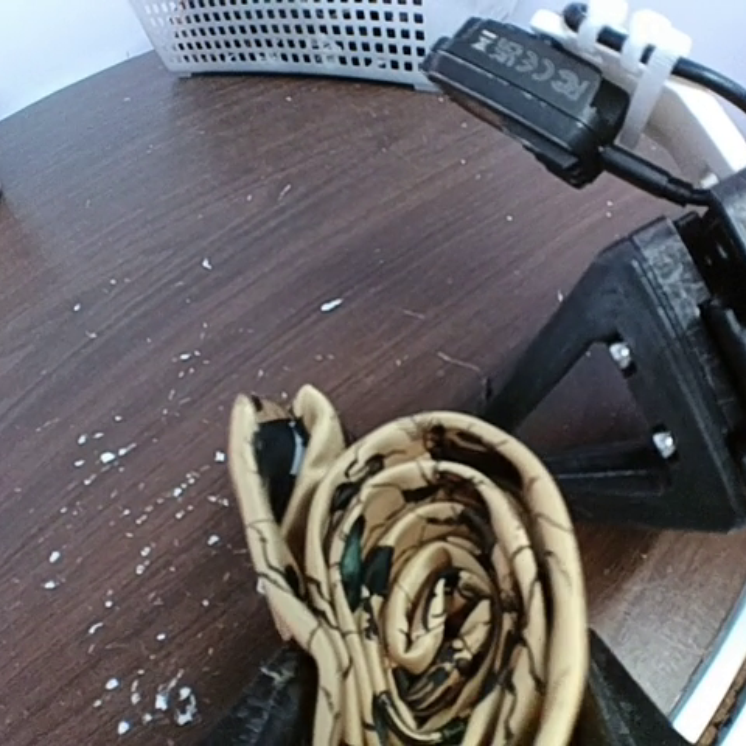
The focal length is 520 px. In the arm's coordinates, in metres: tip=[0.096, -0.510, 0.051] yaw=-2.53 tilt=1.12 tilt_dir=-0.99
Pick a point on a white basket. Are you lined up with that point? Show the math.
White basket: pixel (376, 39)
Spot straight below the gripper: (442, 655)
Offset right in the image ≈ -0.048 m
Offset up in the image ≈ 0.365 m
Image right, in the arm's axes = (cos(yaw), sin(yaw)) = (cos(-2.53), sin(-2.53)) = (-0.819, -0.574)
Image up, in the arm's axes = (-sin(yaw), cos(yaw)) = (0.574, -0.819)
Move = offset right · image right + offset up · image up = -0.048 · (-0.819, -0.574) + 0.365 · (0.574, -0.819) = (0.249, -0.271) m
Target = tip + move = (0.096, -0.510) + (0.249, -0.271) = (0.345, -0.781) m
Length of the move = √(0.249² + (-0.271)²) = 0.368 m
Lined up (within 0.02 m)? 0.368 ≥ 0.02, so no
